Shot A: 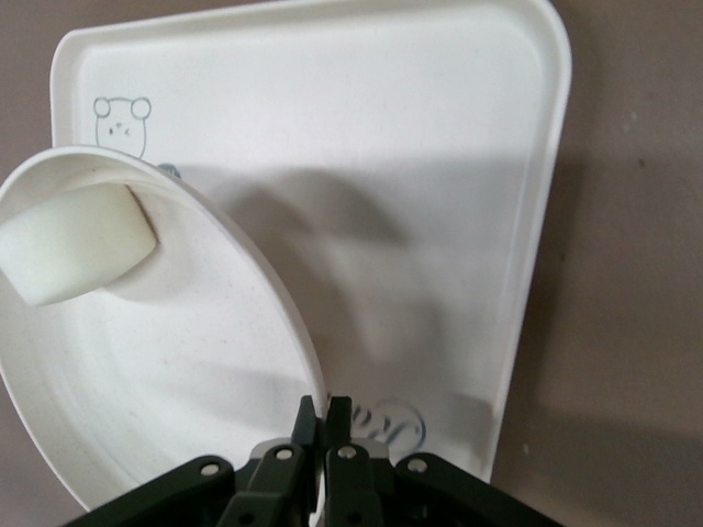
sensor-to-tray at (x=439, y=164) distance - 6.3 in
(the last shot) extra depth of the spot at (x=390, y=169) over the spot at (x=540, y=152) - 1.2 in
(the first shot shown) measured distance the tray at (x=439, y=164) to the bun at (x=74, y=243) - 5.8 in
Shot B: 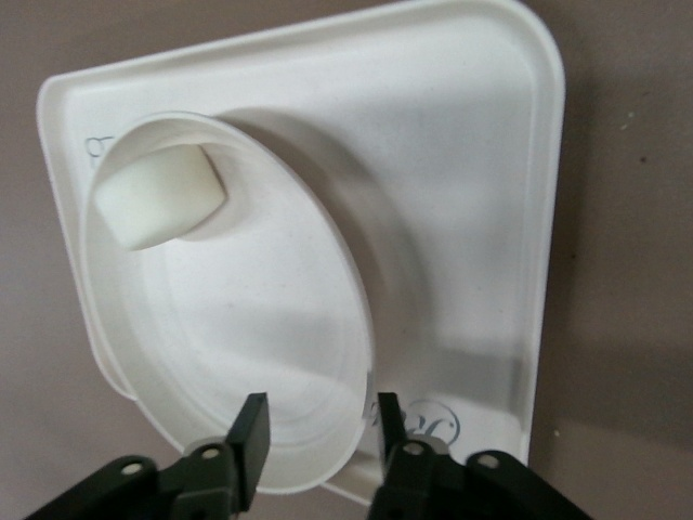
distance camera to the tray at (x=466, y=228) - 6.3 in
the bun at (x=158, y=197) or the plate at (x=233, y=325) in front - the bun
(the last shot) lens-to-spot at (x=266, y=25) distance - 7.2 in
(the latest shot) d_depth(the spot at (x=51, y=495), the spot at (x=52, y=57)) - 9.6 in
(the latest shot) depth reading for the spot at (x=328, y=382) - 8.5 in
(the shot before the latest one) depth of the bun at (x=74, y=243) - 6.6 in
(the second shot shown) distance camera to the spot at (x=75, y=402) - 15.9 in
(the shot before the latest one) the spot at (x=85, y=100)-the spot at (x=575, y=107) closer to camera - the spot at (x=575, y=107)
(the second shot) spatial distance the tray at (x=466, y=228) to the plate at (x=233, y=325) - 5.9 in
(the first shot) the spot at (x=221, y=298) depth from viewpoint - 7.1 in
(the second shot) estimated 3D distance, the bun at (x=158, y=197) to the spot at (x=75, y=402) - 12.5 in
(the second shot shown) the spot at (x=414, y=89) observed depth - 6.1 in
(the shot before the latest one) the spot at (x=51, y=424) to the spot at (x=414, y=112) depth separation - 2.1 in
